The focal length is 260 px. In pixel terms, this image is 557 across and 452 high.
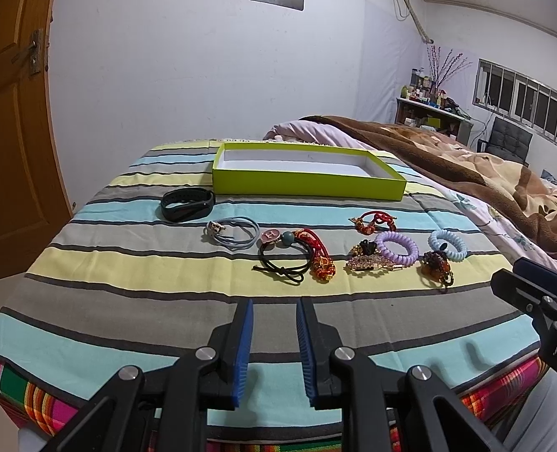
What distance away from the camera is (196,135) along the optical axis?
1.308 meters

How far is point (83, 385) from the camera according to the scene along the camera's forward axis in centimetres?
10.0

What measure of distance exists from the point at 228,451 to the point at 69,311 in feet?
0.518

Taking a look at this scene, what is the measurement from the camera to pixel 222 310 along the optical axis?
0.565ft

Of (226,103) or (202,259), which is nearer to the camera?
(202,259)

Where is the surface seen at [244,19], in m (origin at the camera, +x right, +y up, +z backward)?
(-0.179, 1.158, -1.079)

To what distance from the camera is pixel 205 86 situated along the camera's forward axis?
3.903ft

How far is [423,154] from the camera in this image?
28.79 inches

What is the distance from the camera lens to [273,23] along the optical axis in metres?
1.174

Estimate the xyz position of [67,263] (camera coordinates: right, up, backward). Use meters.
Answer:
(-0.209, -0.034, -0.188)

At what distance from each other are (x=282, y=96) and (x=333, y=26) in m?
0.708

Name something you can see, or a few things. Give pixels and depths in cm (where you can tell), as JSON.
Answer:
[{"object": "red cord bracelet", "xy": [318, 258]}, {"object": "striped bedspread", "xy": [118, 243], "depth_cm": 22.5}, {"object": "grey-blue hair tie", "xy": [235, 233]}, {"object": "black band", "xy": [186, 209]}, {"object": "black hair tie", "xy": [283, 262]}, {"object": "green box", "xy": [307, 180], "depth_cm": 32.7}]

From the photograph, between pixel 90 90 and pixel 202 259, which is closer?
pixel 202 259

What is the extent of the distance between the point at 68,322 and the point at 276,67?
1609 millimetres

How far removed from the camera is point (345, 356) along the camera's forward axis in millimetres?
73

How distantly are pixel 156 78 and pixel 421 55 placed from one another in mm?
2642

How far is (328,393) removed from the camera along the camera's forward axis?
0.208 ft
